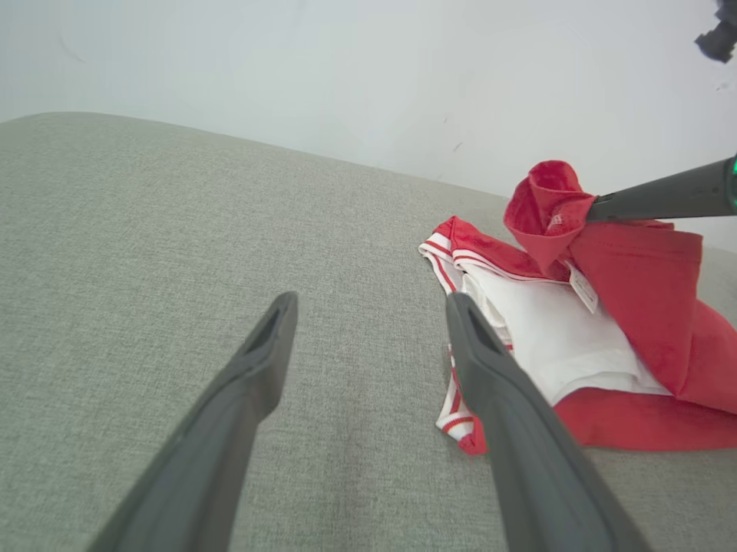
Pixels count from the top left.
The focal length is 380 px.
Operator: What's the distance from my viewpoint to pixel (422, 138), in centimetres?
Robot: about 57.5 centimetres
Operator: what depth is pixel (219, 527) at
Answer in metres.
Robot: about 0.062 metres
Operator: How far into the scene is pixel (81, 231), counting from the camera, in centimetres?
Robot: about 23.1 centimetres
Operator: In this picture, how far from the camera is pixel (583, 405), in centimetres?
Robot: about 19.9 centimetres
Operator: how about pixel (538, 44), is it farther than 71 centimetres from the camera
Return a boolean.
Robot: false
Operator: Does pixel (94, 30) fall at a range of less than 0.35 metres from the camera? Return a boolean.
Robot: false
